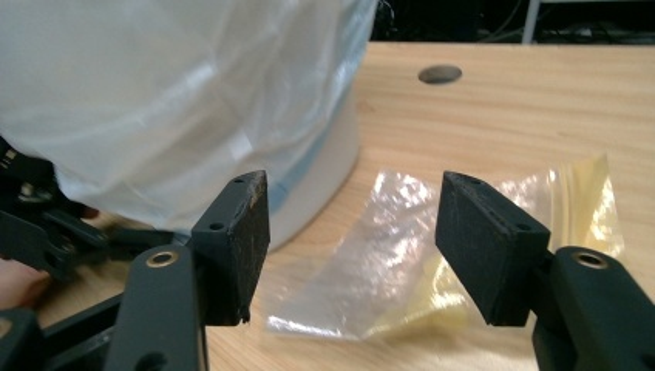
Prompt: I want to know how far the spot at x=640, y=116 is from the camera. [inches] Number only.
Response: 10.9

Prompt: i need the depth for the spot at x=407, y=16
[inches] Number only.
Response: 72.7

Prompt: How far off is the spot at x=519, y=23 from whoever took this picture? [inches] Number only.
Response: 65.4

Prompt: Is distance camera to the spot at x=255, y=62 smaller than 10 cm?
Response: No

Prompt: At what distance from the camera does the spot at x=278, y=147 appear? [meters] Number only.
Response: 0.188

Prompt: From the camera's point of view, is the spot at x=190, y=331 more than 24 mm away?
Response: Yes

